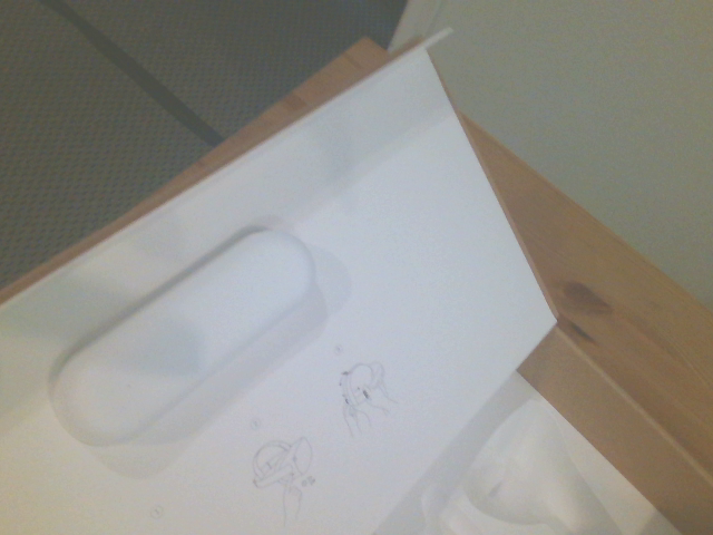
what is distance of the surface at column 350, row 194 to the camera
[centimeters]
35.2

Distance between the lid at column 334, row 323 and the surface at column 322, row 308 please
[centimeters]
1.1

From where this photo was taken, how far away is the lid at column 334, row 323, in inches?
13.5

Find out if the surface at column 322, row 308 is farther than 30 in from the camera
no

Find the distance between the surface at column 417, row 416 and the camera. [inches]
14.6

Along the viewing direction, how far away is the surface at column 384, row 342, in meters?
0.360

